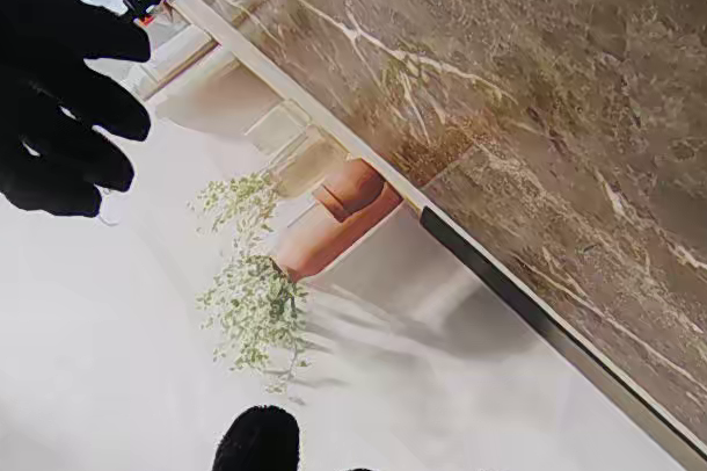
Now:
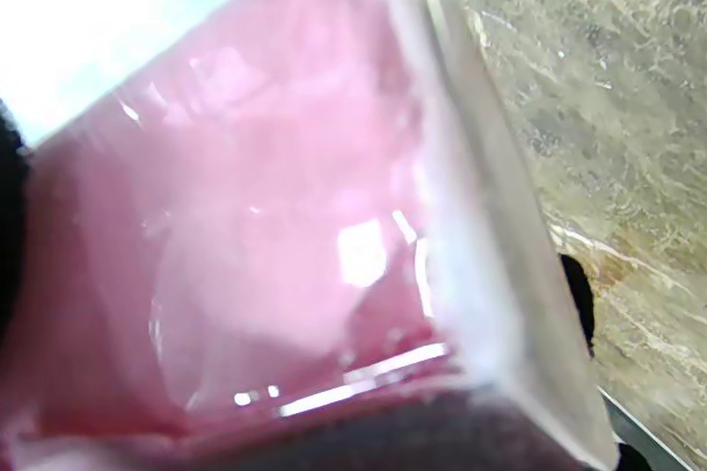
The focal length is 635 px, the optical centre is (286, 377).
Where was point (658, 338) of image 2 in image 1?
[496, 156]
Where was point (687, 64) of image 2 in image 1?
out of view
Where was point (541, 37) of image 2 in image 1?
out of view
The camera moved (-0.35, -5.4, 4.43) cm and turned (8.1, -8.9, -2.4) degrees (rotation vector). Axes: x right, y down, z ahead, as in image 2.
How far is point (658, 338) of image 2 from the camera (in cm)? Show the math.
In image 1: (496, 156)
Lens distortion: small
Without the rotation = (496, 156) rotated by (-8.1, 8.9, 2.4) degrees = (609, 253)
Shift in y = 253 - 338 = -85 px
Pixels from centre = 253 - 377 = -124 px
Depth = (focal length * move down - pixels from centre * move ahead) / shift = (635 * (-5.4) - (-124) * 4.43) / (-85) = (-3429 - (-549.32)) / (-85) = -2879.68 / (-85) = 33.9 cm
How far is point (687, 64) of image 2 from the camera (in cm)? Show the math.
In image 1: out of view, so can't triangulate
Depth ~ 18.6 cm
